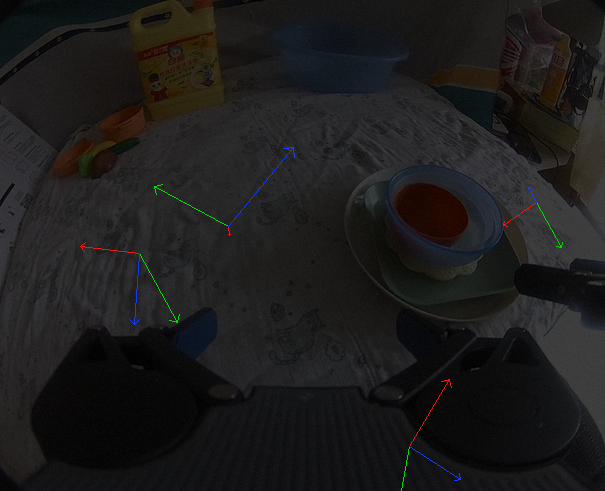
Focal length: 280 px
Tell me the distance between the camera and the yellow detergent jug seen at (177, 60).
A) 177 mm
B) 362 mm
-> B
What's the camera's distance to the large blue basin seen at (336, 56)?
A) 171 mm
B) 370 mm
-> B
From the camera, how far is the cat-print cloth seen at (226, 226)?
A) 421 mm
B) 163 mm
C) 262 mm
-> C
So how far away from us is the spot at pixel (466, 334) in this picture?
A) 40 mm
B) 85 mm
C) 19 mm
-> B
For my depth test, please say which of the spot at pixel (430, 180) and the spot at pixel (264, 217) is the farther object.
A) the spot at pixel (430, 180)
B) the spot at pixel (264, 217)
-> B
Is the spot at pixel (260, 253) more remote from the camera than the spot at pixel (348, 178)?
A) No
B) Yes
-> A
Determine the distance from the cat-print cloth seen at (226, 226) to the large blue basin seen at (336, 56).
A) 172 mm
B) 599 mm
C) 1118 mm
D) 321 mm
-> D
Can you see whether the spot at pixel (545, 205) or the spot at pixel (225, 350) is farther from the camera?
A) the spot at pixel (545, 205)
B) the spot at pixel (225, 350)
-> A
